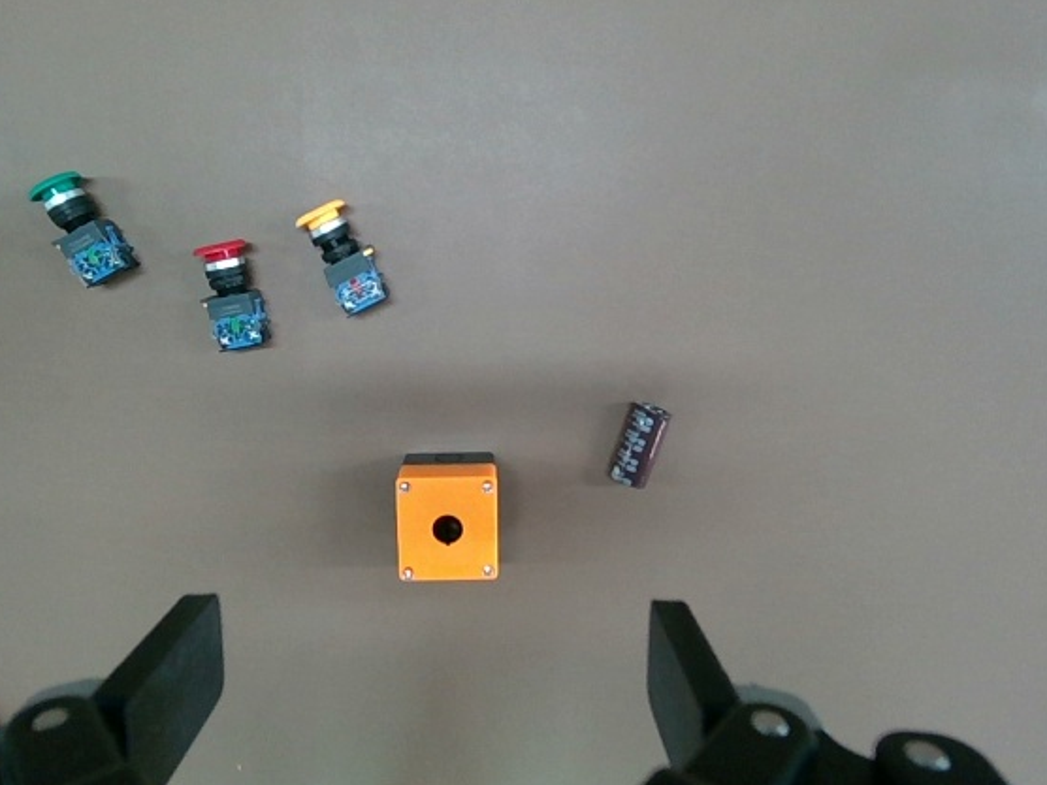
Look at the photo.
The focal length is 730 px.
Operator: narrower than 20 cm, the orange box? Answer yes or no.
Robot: Yes.
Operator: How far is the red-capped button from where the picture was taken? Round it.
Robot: 52 cm.
